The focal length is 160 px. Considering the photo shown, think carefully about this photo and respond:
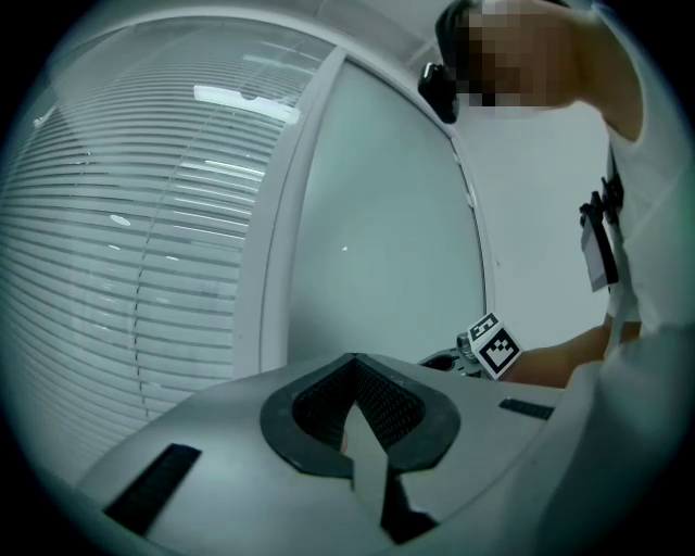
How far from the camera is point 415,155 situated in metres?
0.49

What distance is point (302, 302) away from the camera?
260 millimetres

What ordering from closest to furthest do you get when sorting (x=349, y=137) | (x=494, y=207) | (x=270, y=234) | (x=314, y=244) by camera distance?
(x=270, y=234) → (x=314, y=244) → (x=349, y=137) → (x=494, y=207)

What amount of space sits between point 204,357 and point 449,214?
761 millimetres

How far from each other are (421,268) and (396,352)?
0.23 m

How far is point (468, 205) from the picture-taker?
2.191ft

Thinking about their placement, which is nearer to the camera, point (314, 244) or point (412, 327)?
point (314, 244)

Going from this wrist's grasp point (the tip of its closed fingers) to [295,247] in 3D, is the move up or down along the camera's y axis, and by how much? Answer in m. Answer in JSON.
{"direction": "up", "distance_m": 0.098}

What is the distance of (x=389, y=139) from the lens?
433 mm

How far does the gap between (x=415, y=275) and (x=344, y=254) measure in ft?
0.67

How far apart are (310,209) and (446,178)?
2.167 feet

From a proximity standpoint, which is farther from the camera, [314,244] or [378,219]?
[378,219]

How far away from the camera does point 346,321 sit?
0.976 feet

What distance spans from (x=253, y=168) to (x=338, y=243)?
7.63 inches

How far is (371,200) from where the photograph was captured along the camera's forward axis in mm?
359

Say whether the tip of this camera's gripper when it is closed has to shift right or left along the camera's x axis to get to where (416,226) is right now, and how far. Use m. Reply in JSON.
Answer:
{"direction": "right", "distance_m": 0.181}

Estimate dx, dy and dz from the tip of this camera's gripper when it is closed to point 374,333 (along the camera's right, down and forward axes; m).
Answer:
(0.044, 0.065, 0.215)

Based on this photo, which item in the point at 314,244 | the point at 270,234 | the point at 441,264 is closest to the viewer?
the point at 270,234

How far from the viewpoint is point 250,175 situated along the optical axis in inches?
8.16

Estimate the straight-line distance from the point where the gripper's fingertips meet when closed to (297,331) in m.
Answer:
0.17

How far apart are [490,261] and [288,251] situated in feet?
2.80

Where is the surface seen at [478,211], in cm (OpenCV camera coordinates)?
(65.2, -32.9, 66.9)

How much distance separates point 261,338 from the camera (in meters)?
0.20

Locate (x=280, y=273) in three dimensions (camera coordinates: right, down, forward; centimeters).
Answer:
(-9.4, -0.5, 21.7)

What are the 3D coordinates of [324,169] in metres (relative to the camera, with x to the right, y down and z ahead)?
(-0.051, -0.222, 0.305)

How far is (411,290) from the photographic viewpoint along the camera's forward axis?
1.275ft

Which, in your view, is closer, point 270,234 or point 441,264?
point 270,234
